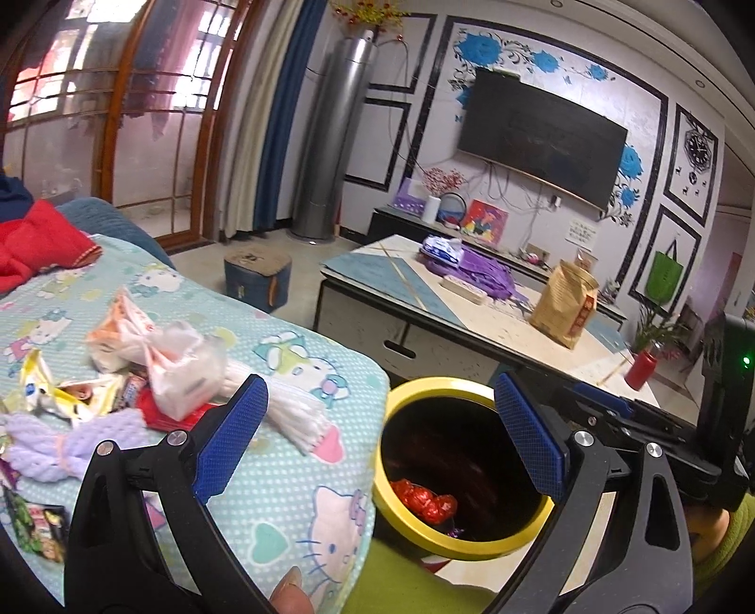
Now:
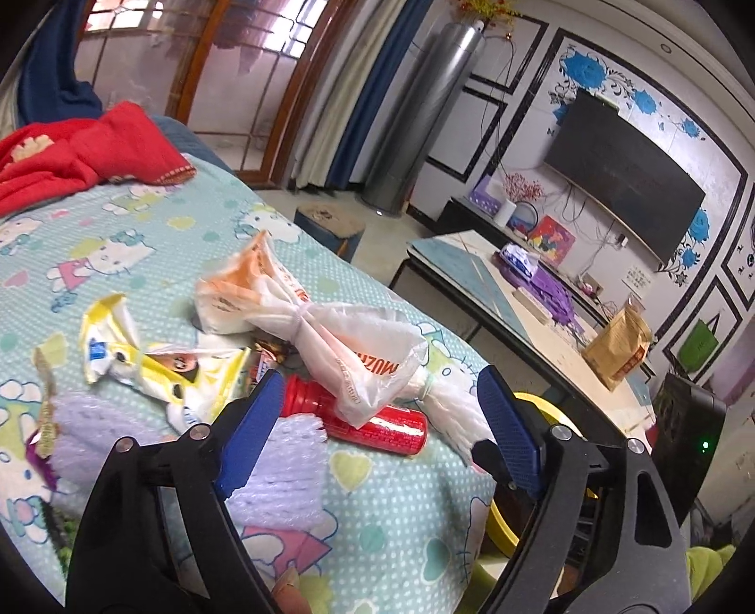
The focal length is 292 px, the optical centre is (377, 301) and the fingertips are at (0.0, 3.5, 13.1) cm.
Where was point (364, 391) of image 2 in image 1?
[157, 385]
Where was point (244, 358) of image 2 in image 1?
[117, 383]
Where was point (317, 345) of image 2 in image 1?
[147, 360]
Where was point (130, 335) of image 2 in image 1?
[47, 376]
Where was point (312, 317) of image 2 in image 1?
[149, 342]
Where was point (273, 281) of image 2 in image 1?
[129, 322]
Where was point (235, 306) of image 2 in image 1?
[111, 347]
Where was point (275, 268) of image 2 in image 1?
[131, 312]
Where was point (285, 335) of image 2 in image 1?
[142, 361]
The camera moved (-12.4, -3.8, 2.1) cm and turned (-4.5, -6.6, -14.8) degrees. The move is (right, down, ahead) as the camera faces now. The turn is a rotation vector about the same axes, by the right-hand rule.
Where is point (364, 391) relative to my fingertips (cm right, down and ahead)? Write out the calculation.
Same point in image 1: (157, 385)
Lens distortion: too large to triangulate
Estimated depth ≈ 13.9 cm
Right of the camera ≈ -0.6 cm
Down from the camera ≈ 4.5 cm
From the fingertips = (right, down, depth) − fingertips = (-0.6, 4.5, 13.9) − (0.0, 3.5, 13.1) = (-0.6, 1.0, 0.8) cm
If I closed now, would that point be between the fingertips? maybe
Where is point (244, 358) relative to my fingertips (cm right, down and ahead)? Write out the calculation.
Same point in image 1: (117, 383)
Lens distortion: too large to triangulate
Estimated depth ≈ 17.7 cm
Right of the camera ≈ -8.9 cm
Down from the camera ≈ 3.8 cm
From the fingertips = (right, down, depth) − fingertips = (-8.9, 3.8, 17.7) − (0.0, 3.5, 13.1) = (-8.9, 0.3, 4.6) cm
If I closed now, would that point be between the fingertips? no
